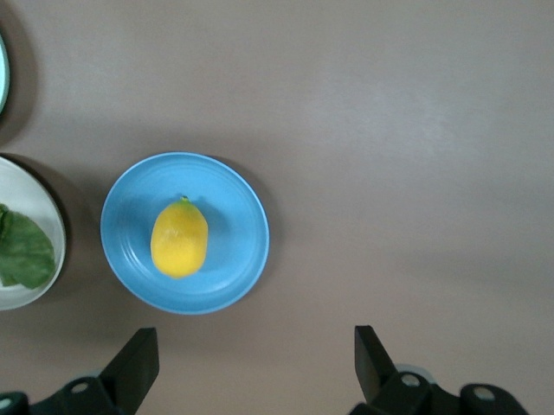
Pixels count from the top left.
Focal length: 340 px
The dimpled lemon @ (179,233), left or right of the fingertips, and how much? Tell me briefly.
Approximately 9.2 cm left.
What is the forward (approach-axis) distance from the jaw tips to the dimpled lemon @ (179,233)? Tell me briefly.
About 19.3 cm along the axis.
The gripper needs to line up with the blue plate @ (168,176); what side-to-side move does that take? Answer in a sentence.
That's 11.7 cm left.
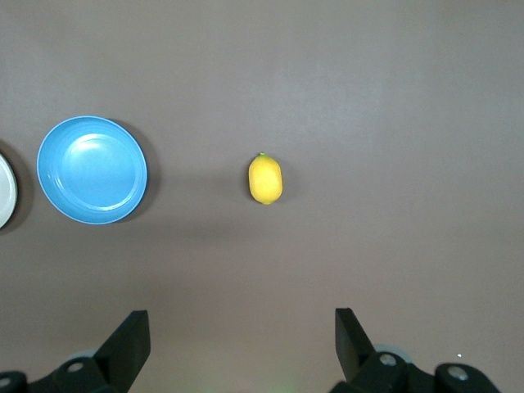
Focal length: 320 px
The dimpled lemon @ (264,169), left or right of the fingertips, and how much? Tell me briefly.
Approximately 1.6 cm right.
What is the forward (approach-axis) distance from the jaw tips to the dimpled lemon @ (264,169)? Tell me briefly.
About 38.2 cm along the axis.
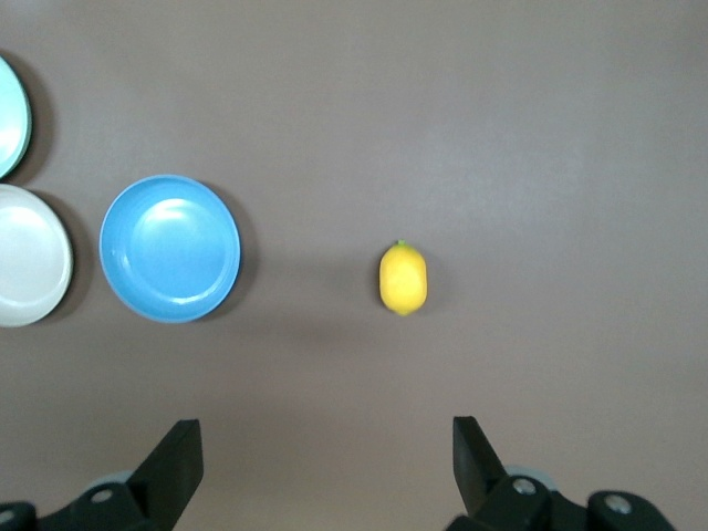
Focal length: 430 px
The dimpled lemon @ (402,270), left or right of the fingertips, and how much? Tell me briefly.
Approximately 6.7 cm right.
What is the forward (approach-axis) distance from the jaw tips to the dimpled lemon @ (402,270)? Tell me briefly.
About 34.4 cm along the axis.
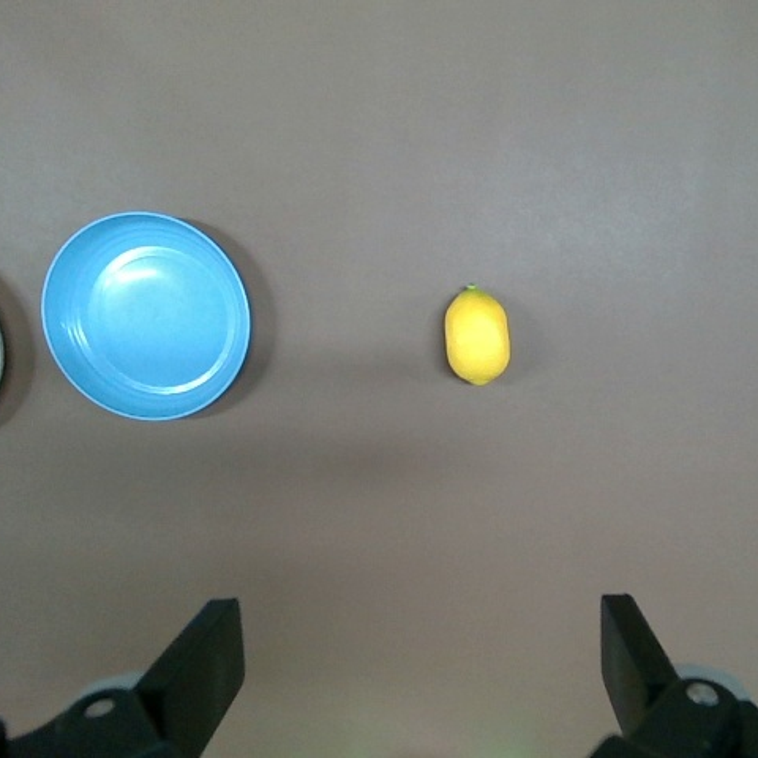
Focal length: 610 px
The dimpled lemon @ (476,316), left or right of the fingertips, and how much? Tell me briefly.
Approximately 2.5 cm right.
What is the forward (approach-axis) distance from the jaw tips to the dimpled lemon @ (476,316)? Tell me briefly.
About 38.4 cm along the axis.
